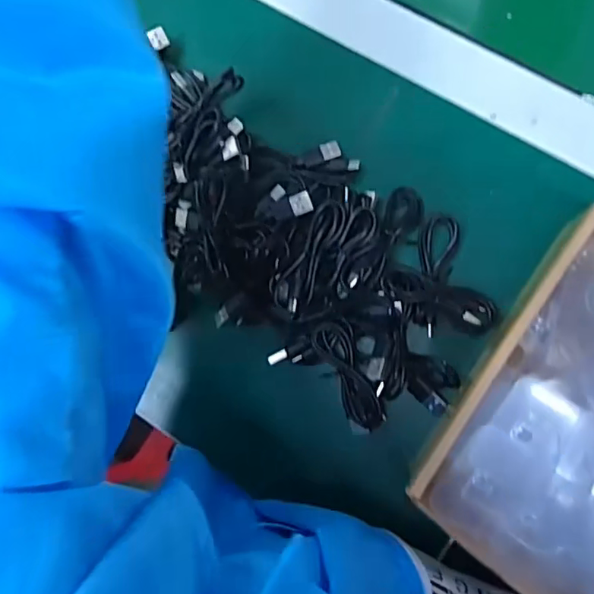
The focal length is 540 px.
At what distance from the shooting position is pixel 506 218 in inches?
13.45

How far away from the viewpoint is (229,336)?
14.59 inches

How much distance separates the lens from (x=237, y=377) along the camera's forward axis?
1.203ft

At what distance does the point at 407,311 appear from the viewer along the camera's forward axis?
34.1cm

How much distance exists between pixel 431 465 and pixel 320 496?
0.09 m

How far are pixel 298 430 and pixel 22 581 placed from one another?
228 mm

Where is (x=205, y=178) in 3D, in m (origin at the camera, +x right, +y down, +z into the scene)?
(-0.059, -0.078, 0.360)

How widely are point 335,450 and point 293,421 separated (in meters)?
0.03

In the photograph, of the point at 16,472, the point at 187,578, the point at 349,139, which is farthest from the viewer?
the point at 349,139

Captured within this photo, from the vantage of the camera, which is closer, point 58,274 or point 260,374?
point 58,274

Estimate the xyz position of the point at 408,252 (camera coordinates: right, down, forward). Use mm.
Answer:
(74, -29, 350)

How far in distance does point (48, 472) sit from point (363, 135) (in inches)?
11.45

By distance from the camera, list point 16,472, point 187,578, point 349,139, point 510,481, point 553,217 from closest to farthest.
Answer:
point 16,472, point 187,578, point 510,481, point 553,217, point 349,139

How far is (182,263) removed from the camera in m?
0.37

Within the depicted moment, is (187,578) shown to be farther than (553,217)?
No

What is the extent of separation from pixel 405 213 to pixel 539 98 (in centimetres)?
11.6

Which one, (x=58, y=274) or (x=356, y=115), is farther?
(x=356, y=115)

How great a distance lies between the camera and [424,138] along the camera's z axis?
1.163 ft

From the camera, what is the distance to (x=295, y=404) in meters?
0.36

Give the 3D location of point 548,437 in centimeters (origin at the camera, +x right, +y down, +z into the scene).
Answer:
(13.2, 7.4, 27.3)

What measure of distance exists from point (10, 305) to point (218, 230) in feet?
0.65

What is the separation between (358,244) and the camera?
0.34m

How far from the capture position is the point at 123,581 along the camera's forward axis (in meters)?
0.16
